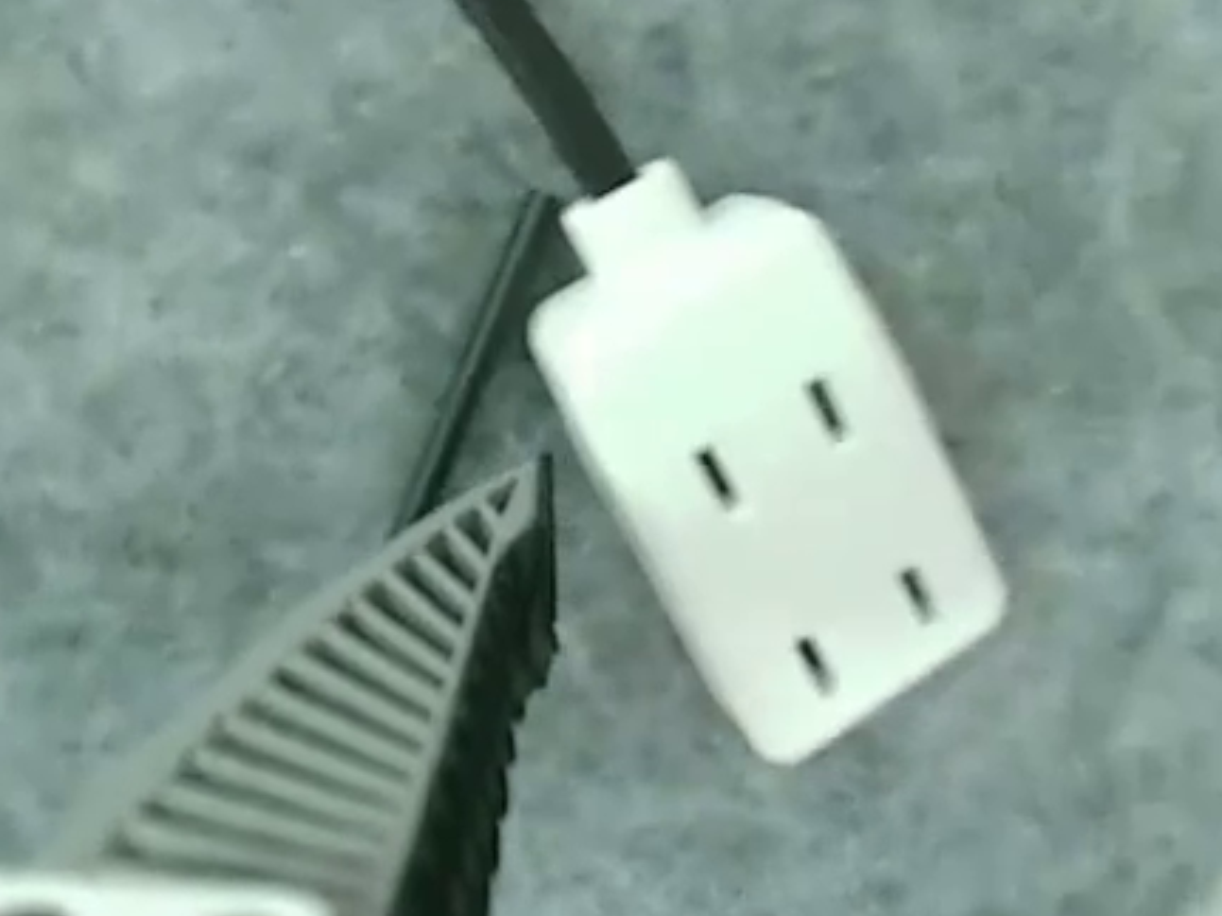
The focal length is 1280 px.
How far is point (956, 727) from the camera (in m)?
0.150
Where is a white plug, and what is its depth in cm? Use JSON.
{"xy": [721, 367], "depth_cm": 11.3}
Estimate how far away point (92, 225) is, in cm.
11.5
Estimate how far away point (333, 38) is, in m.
0.118
